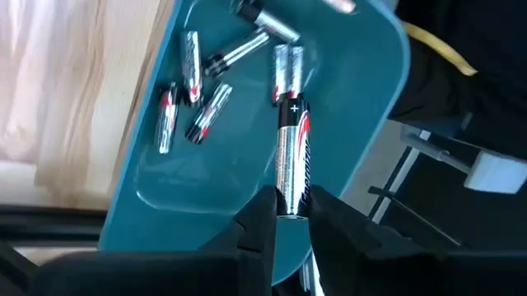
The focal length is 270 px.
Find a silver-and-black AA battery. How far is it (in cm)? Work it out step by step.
Position in the image: (209, 112)
Edge pixels: (191, 141), (226, 83)
Size in the image = √((226 - 191)² + (141 - 83)²) = 68 px
Actual size ≈ 5.2 cm
Depth = focal length × actual size / size in the image = 270 × 5.2 / 68 = 20.6 cm
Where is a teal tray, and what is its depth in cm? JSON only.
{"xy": [185, 188], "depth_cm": 23.0}
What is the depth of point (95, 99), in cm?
17.4
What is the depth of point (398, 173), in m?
1.479
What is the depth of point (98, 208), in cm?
20.9
